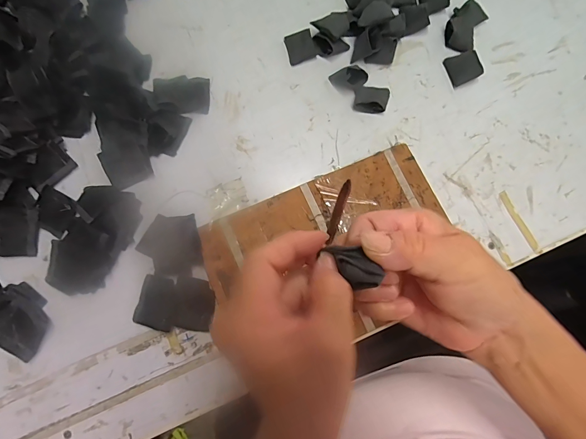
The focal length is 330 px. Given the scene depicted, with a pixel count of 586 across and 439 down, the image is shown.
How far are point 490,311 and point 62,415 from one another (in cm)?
40.8

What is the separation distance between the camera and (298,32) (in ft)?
1.461

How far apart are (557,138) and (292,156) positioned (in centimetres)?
33.2

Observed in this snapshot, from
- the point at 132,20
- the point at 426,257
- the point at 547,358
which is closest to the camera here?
the point at 426,257

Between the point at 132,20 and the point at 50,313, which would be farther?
the point at 132,20

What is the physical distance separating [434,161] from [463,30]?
0.593 feet

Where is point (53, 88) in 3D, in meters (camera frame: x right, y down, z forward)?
(-0.279, -0.152, 0.390)

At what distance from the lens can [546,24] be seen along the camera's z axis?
455 mm

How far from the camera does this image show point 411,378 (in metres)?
0.355

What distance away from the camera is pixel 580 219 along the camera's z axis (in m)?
0.394

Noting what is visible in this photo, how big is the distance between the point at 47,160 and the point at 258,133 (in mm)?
249

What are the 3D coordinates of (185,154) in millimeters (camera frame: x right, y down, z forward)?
(-132, -80, 410)

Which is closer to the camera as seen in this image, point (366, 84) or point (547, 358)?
point (547, 358)

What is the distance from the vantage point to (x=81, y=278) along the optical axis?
0.367 meters

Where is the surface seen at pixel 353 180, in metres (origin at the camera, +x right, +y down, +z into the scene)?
(0.071, -0.045, 0.392)

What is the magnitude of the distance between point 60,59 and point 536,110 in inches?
23.05

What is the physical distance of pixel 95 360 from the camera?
14.00 inches

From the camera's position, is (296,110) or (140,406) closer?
(140,406)

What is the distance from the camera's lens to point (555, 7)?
468 millimetres

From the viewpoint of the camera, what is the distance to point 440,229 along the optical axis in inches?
7.45

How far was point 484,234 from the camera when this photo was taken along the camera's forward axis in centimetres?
38.8

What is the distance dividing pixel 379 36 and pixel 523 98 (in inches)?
7.93

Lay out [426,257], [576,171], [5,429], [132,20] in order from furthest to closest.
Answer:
[132,20] > [576,171] > [5,429] > [426,257]
